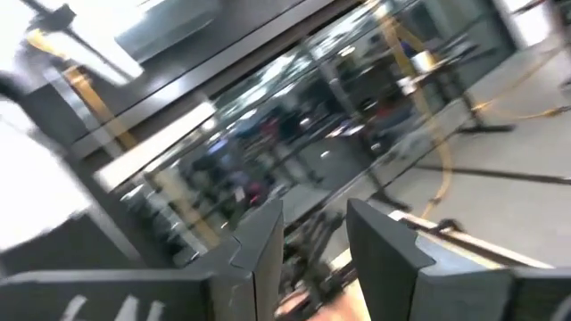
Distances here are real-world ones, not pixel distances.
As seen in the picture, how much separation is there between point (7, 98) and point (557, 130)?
554.9 cm

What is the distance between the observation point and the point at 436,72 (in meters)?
2.82

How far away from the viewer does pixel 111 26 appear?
8.814ft

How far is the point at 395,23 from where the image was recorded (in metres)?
4.17

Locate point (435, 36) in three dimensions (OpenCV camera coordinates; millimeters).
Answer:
(2156, -1876, 4314)

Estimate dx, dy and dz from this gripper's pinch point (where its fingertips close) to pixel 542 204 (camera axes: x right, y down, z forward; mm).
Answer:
(1634, 268, 1779)

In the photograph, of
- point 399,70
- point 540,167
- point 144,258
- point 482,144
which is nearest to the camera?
point 540,167

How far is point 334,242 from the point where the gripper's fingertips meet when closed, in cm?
303.9

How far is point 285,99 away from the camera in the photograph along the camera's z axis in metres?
4.08

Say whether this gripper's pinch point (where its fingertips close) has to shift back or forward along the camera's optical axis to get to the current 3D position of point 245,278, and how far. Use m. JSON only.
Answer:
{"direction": "back", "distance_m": 0.057}

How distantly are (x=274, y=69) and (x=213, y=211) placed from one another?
2.13 m

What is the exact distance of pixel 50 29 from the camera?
251.7cm

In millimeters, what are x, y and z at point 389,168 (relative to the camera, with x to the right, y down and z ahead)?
(1293, 103, 3846)

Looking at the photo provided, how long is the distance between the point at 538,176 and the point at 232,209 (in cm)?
327.5

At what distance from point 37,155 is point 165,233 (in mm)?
1706

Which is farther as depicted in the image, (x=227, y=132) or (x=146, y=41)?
(x=227, y=132)

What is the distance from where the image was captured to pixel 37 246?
106.27 inches

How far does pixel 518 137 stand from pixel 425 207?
1128 millimetres

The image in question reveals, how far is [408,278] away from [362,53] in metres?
4.51

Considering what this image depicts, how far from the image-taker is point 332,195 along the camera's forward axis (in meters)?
4.22

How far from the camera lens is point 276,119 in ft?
13.44

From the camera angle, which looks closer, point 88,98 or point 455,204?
point 455,204

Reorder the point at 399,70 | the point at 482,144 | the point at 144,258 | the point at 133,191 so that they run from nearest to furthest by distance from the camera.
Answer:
1. the point at 399,70
2. the point at 482,144
3. the point at 144,258
4. the point at 133,191

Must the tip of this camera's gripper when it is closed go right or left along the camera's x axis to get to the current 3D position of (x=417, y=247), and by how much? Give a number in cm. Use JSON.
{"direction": "right", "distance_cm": 2.0}

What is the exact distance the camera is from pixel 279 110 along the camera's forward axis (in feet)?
13.41

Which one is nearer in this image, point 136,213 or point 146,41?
point 146,41

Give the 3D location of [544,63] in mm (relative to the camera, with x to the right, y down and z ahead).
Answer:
(3311, -1279, 3765)
